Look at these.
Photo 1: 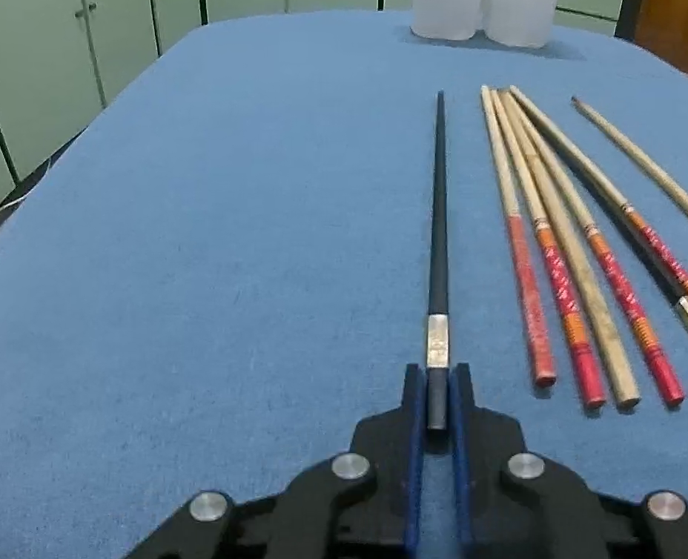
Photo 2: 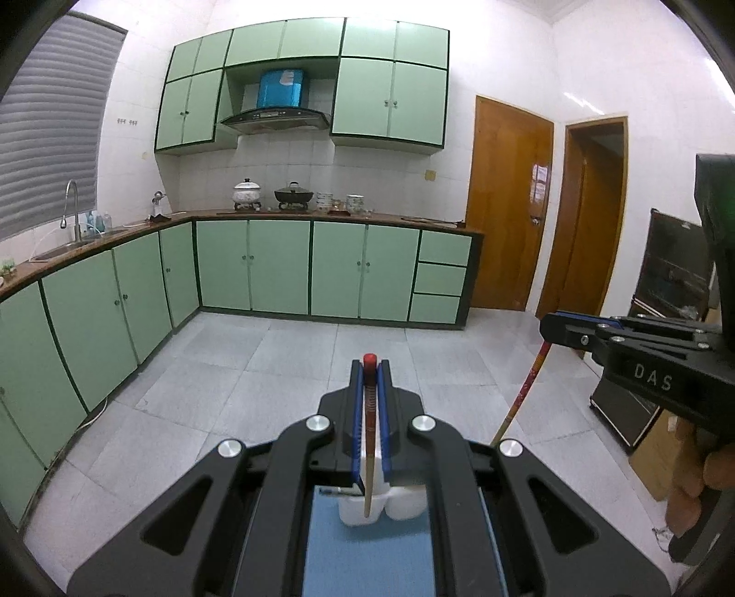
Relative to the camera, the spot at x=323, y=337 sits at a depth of 1920 mm.
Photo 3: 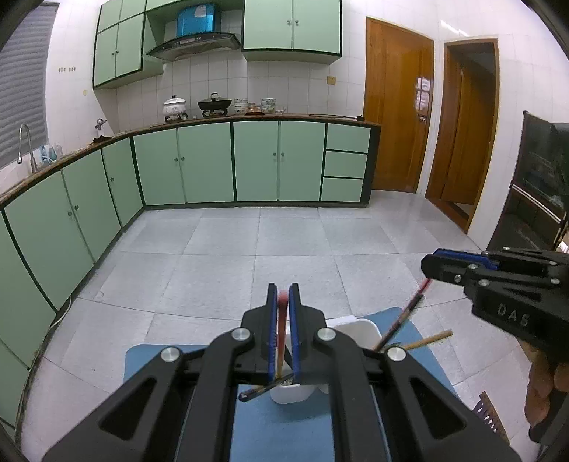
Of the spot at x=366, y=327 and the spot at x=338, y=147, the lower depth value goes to the spot at x=366, y=327.
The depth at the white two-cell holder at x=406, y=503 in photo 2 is 329 mm.
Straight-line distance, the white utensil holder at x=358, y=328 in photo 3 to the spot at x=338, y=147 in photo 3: 1693 mm.
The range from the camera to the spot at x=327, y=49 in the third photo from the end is 370 mm.
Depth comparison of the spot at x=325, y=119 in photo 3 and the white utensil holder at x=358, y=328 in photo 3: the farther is the spot at x=325, y=119 in photo 3.
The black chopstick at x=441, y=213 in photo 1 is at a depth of 187 mm.
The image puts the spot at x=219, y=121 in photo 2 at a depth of 1637 mm.
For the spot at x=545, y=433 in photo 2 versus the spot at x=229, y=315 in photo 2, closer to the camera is the spot at x=545, y=433 in photo 2.
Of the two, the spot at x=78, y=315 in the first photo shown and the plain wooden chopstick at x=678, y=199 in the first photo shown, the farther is the plain wooden chopstick at x=678, y=199 in the first photo shown.
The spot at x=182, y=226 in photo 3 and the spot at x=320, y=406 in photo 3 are 1690 mm apart.
